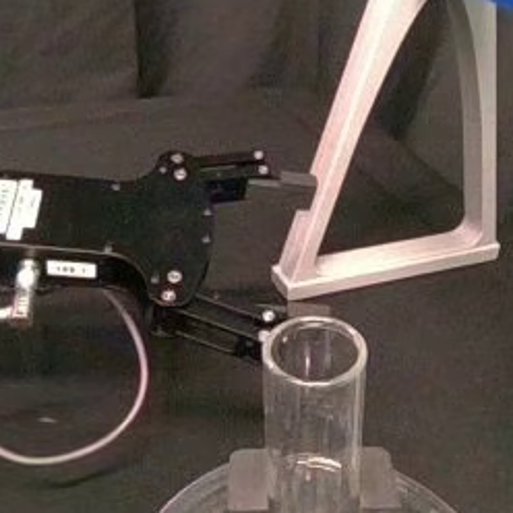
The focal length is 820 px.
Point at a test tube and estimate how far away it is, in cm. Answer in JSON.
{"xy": [313, 352], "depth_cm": 13.9}
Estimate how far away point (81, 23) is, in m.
0.756
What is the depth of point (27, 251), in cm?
34.1
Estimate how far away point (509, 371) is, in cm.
47.5
